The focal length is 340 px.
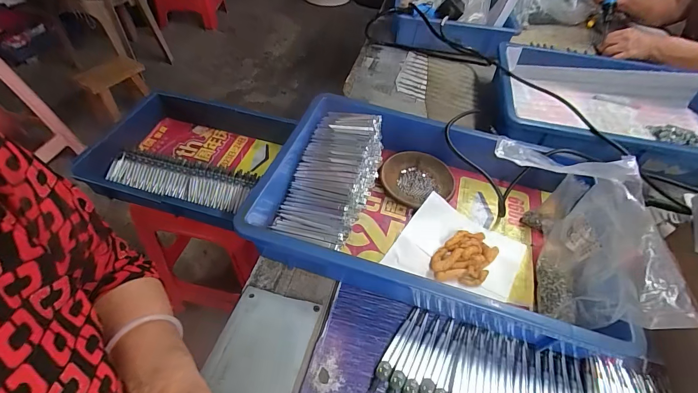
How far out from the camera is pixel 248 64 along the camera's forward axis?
1.73 metres

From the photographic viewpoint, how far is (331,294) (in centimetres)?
40.8

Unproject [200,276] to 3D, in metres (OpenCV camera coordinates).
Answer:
(-0.505, 0.269, 1.151)

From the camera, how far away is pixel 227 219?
0.59 metres

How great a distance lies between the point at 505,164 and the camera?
0.53m

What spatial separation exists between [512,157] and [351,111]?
28.1 cm

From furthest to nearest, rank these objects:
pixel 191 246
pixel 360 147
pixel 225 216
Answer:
pixel 191 246
pixel 225 216
pixel 360 147

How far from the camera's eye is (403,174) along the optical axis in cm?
53.3

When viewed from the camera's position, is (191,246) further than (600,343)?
Yes

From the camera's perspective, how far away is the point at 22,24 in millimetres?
1547

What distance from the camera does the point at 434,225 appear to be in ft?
1.54

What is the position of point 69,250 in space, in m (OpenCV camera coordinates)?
(-0.216, 0.042, 0.263)

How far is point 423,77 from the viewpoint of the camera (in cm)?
74.2

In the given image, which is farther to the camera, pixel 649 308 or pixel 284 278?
pixel 284 278

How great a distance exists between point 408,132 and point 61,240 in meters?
0.44

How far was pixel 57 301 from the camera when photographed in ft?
0.75

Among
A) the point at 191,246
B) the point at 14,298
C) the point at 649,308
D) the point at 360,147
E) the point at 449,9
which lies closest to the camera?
the point at 14,298

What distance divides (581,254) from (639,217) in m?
0.08

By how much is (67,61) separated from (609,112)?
7.110ft

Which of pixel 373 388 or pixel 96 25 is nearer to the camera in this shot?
pixel 373 388

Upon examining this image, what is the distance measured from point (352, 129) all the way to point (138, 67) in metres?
1.34

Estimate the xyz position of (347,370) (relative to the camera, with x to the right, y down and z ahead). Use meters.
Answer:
(-0.002, 0.185, 0.361)

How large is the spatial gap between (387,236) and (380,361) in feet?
0.53
